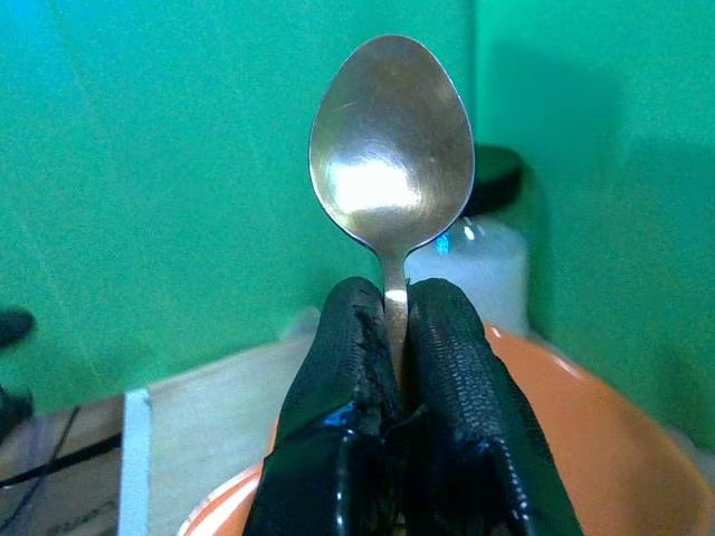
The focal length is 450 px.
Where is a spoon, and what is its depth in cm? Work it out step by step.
Position in the image: (391, 156)
Edge pixels: (347, 234), (472, 179)
Apparent size = √((472 − 347)² + (234 − 179)²) = 137 px
Real size ≈ 3.5 cm
Distance from the camera = focal length × real size / apparent size = 450 × 3.5 / 137 = 11.5 cm
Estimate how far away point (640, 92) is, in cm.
22.8
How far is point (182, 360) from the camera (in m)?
0.397
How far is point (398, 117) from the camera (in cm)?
11.6
